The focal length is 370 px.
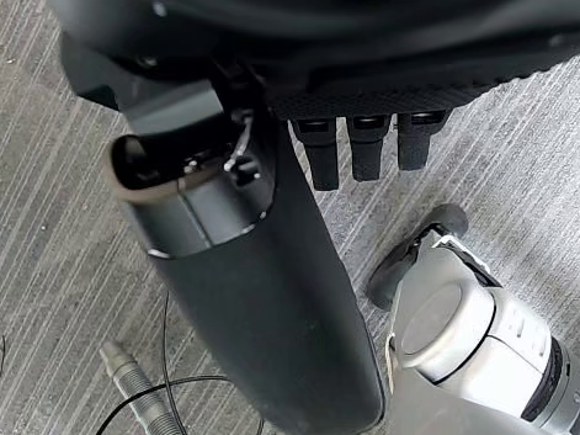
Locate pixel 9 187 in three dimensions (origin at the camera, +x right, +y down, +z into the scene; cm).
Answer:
(-52.5, -5.6, 73.8)

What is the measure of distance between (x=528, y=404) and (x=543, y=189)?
39.8 cm

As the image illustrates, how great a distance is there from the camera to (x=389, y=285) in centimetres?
55.8

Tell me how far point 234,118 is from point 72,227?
0.74 meters

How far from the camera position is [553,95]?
1.622 ft

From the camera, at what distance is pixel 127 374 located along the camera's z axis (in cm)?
67.8

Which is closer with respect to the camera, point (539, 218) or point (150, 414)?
point (539, 218)

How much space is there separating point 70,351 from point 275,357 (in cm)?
79.3

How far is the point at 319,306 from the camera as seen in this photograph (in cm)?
7.6

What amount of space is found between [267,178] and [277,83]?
1.6 centimetres

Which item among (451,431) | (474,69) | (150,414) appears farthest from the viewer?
(150,414)

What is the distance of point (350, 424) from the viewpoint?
87 millimetres

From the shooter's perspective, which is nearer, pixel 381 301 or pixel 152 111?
pixel 152 111

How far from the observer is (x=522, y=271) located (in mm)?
520

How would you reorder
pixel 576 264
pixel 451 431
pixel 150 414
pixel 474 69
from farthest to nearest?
pixel 150 414, pixel 576 264, pixel 451 431, pixel 474 69

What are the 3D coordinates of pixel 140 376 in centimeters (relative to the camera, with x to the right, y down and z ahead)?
(-25.8, 27.7, 67.3)

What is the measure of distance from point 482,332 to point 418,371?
4.5cm

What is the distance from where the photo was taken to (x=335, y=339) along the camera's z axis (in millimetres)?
79

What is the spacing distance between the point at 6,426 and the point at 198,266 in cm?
99.5

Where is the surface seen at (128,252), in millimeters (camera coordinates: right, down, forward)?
(-279, 60, 670)

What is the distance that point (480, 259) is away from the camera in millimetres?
531

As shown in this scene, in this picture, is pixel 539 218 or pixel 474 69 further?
pixel 539 218

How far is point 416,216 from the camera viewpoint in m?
0.55
